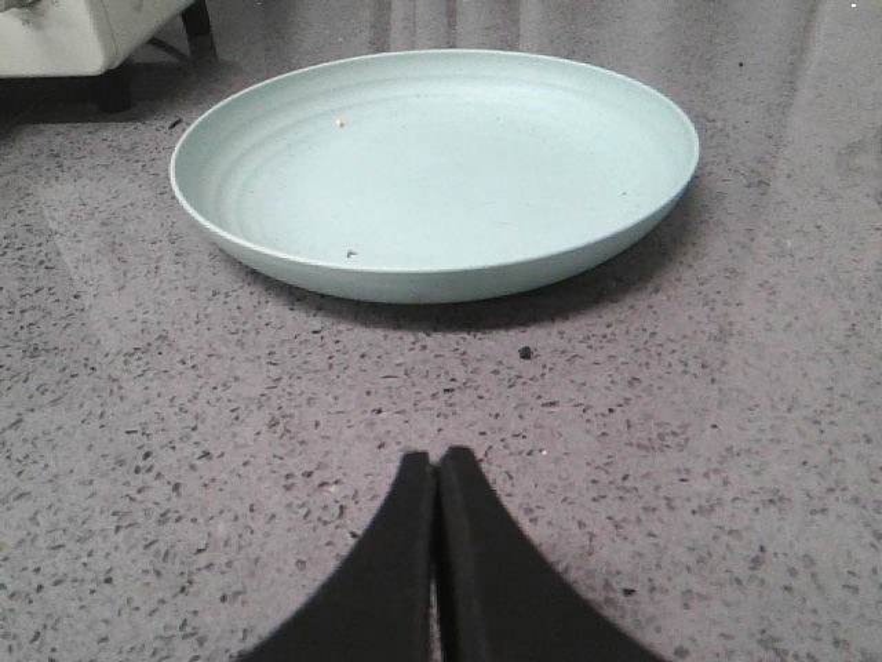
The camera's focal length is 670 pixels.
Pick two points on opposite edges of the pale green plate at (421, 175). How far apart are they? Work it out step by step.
Physical size: about 18.0 cm
Edge pixels: (174, 188), (696, 163)
Size in the image = sqrt((696 - 174)^2 + (188 - 163)^2) = 523 px
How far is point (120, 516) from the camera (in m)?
0.162
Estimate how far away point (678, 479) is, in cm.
16.4
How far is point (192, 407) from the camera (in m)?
0.189
